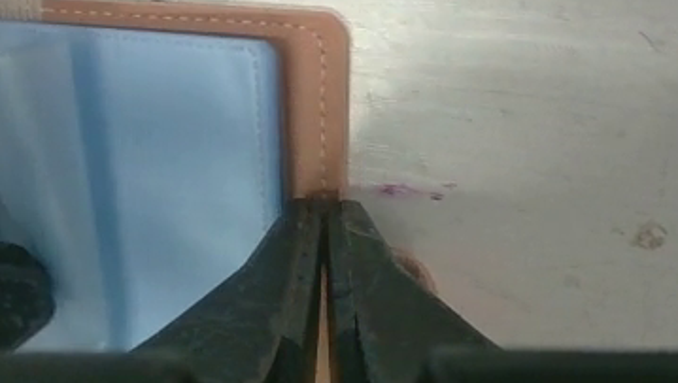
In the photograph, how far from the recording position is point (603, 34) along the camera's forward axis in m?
0.127

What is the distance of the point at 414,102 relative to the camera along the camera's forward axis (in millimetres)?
141

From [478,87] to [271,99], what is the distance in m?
0.037

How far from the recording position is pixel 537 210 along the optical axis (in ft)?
0.465

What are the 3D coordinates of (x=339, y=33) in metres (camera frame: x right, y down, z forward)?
(0.000, -0.028, 0.140)

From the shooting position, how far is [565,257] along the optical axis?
0.144 meters

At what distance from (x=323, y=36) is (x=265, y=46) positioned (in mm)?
11

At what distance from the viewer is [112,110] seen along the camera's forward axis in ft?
0.509

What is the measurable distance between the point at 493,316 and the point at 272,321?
0.241 ft

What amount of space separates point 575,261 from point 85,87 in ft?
0.313

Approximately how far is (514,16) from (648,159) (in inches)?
1.26

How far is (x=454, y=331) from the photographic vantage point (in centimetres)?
8.7

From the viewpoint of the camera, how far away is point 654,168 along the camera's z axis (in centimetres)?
13.3

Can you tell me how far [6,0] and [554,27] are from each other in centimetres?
10.4

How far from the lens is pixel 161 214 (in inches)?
6.32

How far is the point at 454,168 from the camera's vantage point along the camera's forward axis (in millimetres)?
144

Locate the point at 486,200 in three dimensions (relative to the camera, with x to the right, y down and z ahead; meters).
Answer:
(0.026, 0.001, 0.144)

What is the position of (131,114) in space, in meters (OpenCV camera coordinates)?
(-0.039, -0.015, 0.154)
